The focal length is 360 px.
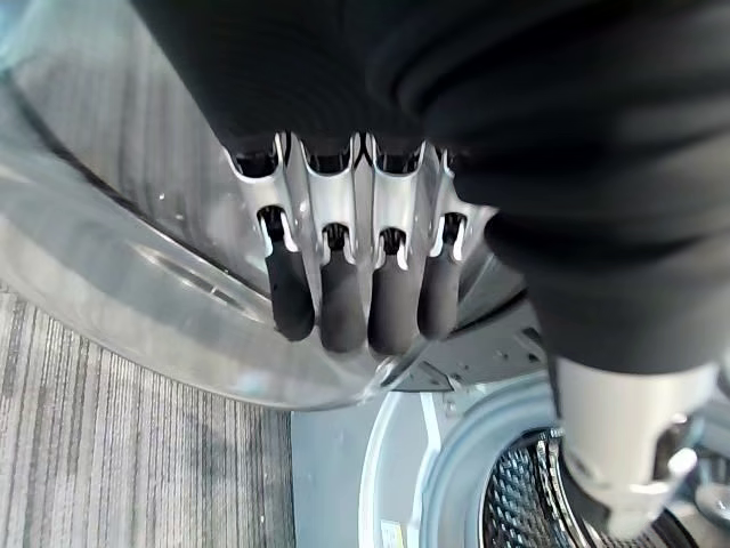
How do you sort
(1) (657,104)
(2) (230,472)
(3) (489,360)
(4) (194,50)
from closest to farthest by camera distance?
(1) (657,104), (4) (194,50), (3) (489,360), (2) (230,472)

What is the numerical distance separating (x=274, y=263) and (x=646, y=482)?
0.387 feet

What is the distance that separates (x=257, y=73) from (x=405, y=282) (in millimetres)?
73

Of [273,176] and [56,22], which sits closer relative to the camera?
[273,176]

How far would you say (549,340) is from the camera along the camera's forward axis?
7.7 centimetres

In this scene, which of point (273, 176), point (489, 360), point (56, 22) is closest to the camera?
point (273, 176)

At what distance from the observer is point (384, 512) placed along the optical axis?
1.200 feet

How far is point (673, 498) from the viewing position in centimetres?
21.0

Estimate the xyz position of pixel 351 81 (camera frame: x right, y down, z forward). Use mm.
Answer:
(-4, -39, 66)

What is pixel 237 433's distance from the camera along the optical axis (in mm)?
549

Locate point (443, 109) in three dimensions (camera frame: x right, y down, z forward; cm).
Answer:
(1.2, -3.2, 6.1)

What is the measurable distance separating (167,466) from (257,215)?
1.656ft

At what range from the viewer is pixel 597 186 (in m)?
0.050

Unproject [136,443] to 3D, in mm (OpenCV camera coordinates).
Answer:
(-305, 191, 462)

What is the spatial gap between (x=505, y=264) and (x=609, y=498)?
0.067 m

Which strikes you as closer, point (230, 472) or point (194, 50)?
point (194, 50)

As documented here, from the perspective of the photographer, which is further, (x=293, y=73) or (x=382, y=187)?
(x=382, y=187)

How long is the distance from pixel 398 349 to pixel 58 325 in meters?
0.512

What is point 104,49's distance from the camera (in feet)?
0.669

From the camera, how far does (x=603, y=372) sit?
6.9cm

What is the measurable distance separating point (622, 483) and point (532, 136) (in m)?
0.085

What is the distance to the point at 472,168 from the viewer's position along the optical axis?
67 millimetres

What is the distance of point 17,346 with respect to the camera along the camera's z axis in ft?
1.366
